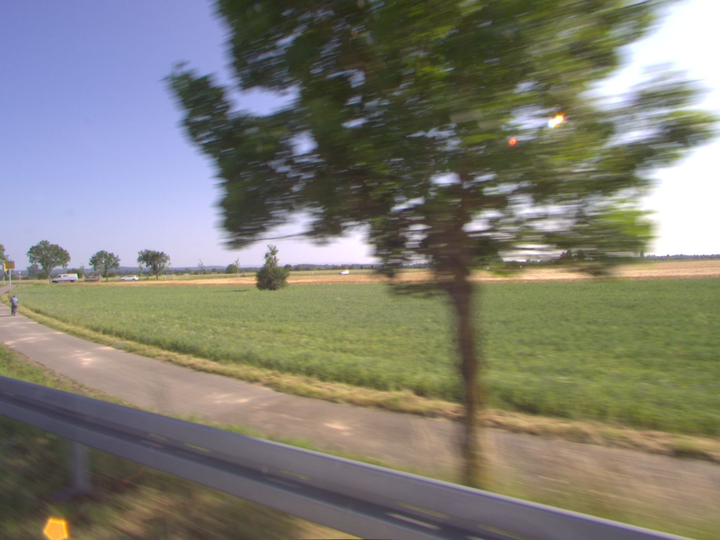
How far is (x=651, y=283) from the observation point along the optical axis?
5351 centimetres

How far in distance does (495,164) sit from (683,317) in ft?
80.4

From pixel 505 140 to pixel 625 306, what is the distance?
104 feet

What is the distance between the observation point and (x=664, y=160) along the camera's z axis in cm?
326

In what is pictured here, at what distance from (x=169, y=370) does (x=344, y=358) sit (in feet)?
19.4

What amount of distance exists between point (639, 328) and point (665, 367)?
766 centimetres

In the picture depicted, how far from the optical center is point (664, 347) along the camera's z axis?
14.9m

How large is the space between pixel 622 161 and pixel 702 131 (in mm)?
831

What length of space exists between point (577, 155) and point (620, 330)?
16291 millimetres

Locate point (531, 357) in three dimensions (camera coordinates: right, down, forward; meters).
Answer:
(5.56, 2.74, 14.58)

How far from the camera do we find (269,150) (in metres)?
3.67

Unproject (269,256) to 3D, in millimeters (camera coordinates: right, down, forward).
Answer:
(-13280, -1905, 64011)

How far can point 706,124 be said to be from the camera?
3147 mm

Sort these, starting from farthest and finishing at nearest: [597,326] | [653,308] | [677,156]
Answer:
[653,308] > [597,326] > [677,156]

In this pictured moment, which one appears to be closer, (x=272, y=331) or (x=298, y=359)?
(x=298, y=359)

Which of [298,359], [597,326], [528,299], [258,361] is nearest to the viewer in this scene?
[298,359]

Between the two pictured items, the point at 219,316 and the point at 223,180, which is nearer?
the point at 223,180

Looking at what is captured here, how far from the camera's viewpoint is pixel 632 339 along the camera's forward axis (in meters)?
16.6

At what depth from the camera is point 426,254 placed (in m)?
5.16

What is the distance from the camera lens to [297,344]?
56.6 ft

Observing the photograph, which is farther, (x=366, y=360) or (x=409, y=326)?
(x=409, y=326)

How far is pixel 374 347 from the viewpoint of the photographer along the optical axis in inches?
650

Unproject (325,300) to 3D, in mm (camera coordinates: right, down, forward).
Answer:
(-3015, 2539, 37831)
